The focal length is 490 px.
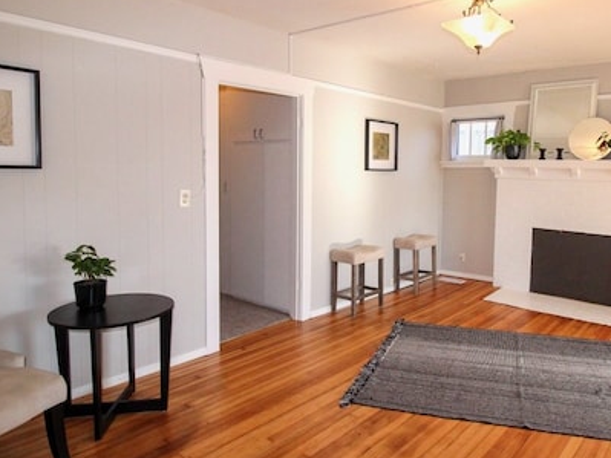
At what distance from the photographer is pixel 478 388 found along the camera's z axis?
3.02 metres

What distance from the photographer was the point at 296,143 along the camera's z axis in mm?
4317

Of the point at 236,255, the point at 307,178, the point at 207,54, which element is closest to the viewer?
the point at 207,54

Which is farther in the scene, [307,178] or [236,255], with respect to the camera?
[236,255]

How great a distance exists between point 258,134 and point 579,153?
325 cm

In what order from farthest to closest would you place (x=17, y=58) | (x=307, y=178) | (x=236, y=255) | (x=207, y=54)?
1. (x=236, y=255)
2. (x=307, y=178)
3. (x=207, y=54)
4. (x=17, y=58)

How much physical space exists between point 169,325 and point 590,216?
4122 millimetres

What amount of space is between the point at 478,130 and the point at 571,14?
102 inches

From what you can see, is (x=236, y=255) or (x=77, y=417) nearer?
(x=77, y=417)

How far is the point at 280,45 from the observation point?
401 centimetres

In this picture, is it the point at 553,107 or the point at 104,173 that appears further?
the point at 553,107

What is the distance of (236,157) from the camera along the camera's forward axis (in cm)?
510

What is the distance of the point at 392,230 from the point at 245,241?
5.24 ft

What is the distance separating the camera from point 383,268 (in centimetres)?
513

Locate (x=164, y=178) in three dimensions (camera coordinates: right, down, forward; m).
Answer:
(-0.92, -0.34, 3.44)

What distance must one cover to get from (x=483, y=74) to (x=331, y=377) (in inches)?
157

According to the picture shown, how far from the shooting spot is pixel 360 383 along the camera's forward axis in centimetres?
315

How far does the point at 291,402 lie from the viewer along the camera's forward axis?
9.75ft

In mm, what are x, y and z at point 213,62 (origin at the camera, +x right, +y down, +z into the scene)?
(-638, -1195, 3571)

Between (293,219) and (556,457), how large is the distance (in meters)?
2.82

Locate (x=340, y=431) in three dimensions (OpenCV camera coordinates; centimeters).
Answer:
(20, 107, 263)

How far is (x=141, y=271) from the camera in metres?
3.40

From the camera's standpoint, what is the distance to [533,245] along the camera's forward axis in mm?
5085
